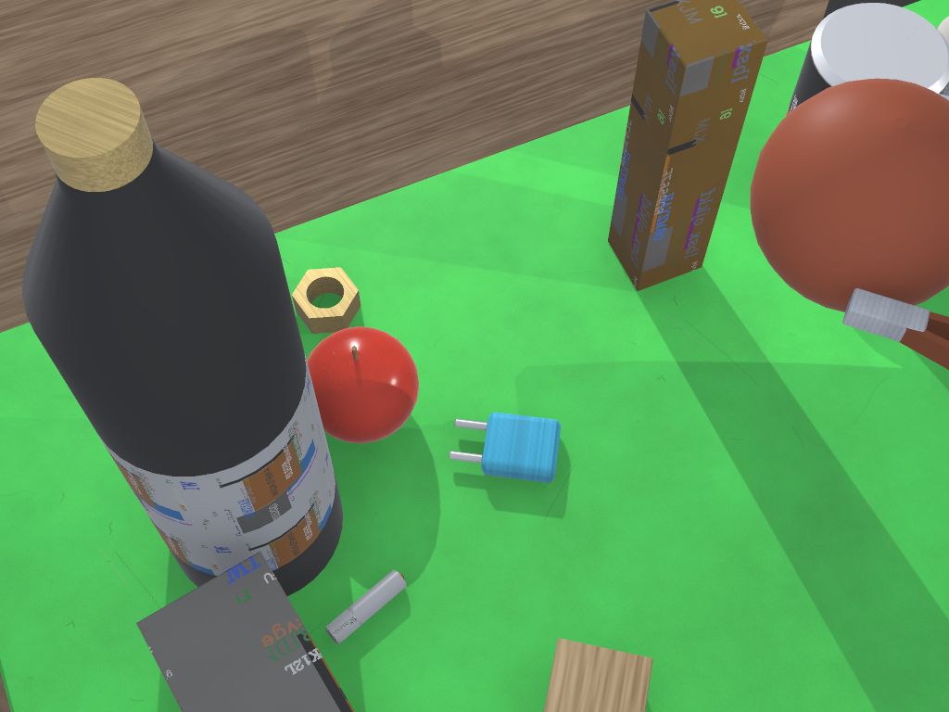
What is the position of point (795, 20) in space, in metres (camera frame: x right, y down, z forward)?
(0.310, -0.324, 1.164)

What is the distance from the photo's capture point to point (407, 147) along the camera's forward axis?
1067mm

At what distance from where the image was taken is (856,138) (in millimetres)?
316

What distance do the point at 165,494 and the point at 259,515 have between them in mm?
45

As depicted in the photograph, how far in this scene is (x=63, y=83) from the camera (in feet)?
2.771

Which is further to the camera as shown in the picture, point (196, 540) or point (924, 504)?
point (924, 504)

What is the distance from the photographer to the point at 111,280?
374 mm

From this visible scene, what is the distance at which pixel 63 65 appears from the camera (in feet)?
2.728

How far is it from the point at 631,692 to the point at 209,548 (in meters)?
0.196

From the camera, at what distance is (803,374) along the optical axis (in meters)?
0.661

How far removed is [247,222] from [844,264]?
196mm

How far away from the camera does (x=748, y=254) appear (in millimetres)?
700

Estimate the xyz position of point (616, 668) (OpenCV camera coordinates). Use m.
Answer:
(0.063, 0.140, 0.537)

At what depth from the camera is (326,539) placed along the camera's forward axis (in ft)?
1.925

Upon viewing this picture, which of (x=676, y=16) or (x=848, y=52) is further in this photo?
(x=848, y=52)

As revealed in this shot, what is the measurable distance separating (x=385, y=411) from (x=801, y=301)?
25.1cm

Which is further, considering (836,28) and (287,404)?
(836,28)
